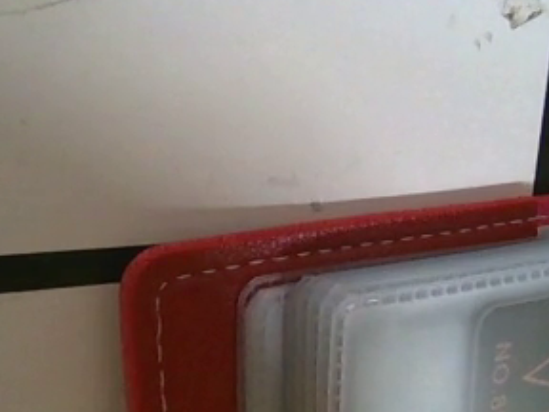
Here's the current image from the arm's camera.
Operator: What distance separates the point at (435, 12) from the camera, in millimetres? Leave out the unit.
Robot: 92
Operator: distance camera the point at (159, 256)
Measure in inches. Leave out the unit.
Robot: 3.1
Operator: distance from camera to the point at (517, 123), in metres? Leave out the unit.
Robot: 0.101
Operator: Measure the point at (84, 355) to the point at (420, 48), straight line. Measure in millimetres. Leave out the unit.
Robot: 53
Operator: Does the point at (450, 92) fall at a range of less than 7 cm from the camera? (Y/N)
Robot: N.
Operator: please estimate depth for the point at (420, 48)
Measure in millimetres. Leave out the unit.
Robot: 92
